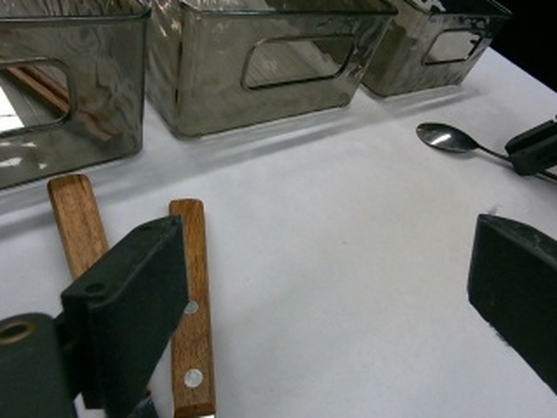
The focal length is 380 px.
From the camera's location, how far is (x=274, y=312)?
0.169 m

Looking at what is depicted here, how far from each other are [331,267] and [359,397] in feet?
0.206

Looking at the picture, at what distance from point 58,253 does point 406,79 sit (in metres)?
0.286

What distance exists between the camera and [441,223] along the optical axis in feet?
0.786

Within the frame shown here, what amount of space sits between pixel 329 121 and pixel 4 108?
0.196m

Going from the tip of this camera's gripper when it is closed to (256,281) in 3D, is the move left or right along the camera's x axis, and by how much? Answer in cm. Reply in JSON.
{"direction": "left", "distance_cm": 2.6}

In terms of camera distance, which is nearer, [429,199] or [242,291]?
[242,291]

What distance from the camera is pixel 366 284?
19.2 cm

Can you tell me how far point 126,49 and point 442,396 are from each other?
0.201 meters

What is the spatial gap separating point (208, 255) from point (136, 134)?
0.072 m

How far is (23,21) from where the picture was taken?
0.416ft

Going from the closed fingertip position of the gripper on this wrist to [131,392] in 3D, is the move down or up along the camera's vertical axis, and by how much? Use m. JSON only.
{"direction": "down", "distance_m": 0.026}

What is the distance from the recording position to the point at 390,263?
0.677 ft

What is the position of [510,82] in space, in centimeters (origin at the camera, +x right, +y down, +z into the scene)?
(28.3, -15.4, 44.2)

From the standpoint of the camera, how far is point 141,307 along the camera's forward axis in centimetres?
7.2

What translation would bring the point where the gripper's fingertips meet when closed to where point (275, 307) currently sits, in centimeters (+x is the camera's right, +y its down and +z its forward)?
(-1.7, 3.7, 5.8)

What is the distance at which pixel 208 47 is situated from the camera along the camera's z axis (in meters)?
0.182

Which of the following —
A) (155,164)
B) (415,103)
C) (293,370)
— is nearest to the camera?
(293,370)

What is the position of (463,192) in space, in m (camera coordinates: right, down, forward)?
(0.136, -0.012, 0.269)

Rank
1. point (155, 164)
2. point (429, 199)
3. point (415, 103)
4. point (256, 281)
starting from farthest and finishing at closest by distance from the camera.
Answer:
point (415, 103) > point (429, 199) > point (155, 164) > point (256, 281)

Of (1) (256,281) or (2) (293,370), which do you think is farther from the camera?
(1) (256,281)

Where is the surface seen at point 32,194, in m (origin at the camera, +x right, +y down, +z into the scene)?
(-0.111, -0.007, 0.175)

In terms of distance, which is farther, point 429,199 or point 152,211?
point 429,199

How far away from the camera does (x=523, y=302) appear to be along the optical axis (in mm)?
75

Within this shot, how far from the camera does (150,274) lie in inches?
2.99

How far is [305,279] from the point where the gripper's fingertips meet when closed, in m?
0.077
